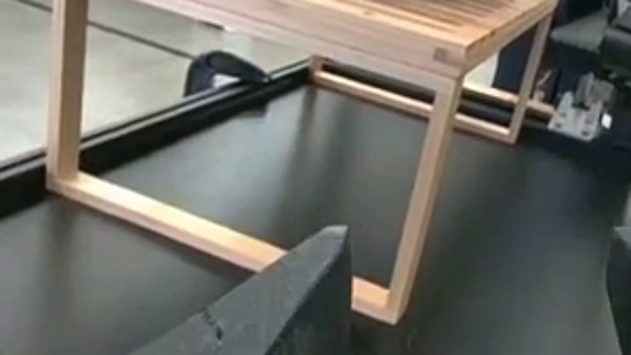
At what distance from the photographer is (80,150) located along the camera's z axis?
1.660 ft

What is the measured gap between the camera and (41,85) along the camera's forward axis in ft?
9.623

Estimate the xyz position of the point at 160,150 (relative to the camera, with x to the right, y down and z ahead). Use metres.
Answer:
(-0.120, -0.022, 0.563)

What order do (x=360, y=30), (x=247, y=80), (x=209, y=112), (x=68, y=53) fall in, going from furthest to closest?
1. (x=247, y=80)
2. (x=209, y=112)
3. (x=68, y=53)
4. (x=360, y=30)

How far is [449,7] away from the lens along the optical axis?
1.379 feet

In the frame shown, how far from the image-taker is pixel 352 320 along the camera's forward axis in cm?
39.8

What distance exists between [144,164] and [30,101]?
95.90 inches

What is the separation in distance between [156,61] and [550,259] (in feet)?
10.232

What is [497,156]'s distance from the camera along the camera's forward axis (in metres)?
0.670

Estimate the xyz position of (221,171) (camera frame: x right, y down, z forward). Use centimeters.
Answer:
(-7.0, -0.6, 54.8)

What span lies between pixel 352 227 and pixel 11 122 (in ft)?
7.701

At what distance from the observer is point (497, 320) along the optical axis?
0.414m

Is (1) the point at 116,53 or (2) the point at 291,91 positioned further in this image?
(1) the point at 116,53

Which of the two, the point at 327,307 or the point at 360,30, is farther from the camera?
the point at 360,30

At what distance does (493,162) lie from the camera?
2.132 feet

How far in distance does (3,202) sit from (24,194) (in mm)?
16

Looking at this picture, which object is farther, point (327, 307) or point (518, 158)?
point (518, 158)

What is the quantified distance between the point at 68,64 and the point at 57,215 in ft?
0.311

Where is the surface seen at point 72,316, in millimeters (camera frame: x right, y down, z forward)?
(-121, 70, 373)

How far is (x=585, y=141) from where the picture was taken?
27.67 inches

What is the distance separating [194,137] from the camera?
1.951ft

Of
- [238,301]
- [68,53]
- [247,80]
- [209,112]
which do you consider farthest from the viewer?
[247,80]

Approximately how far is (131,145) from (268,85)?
0.202 meters
